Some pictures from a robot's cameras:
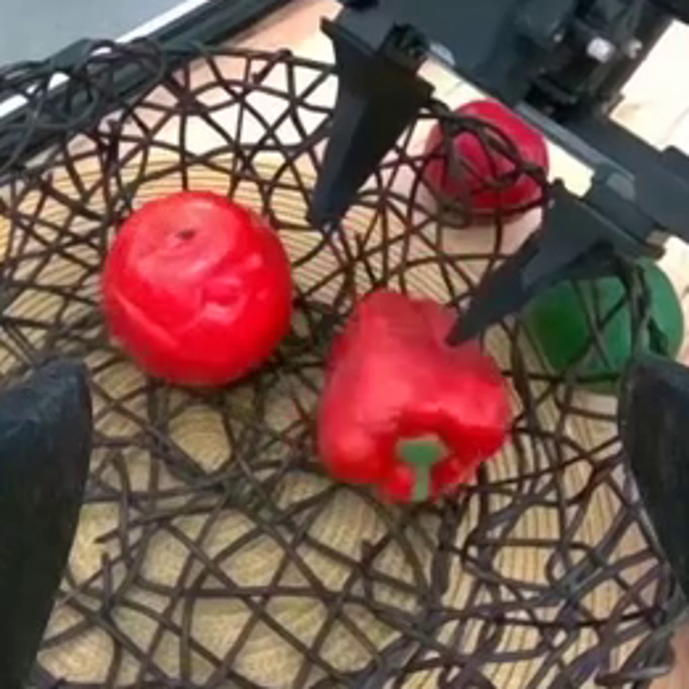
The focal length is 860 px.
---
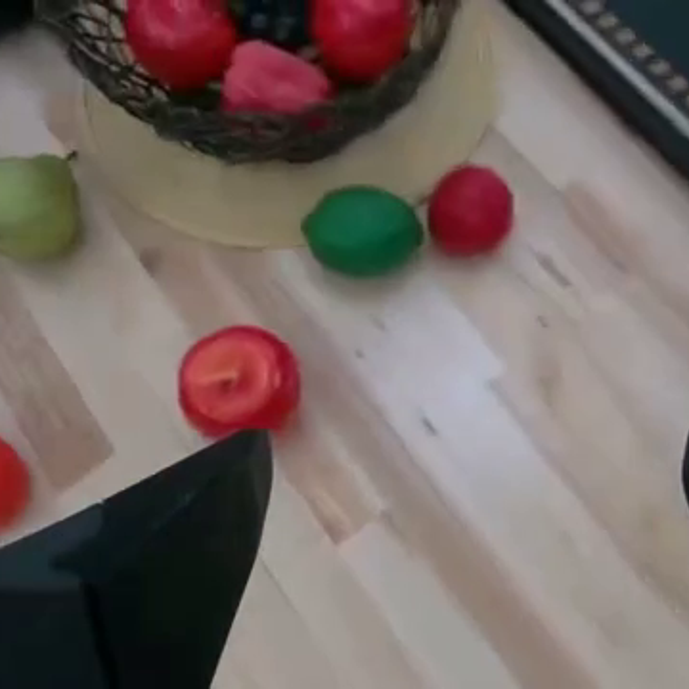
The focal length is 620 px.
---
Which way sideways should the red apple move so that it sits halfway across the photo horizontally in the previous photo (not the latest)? right
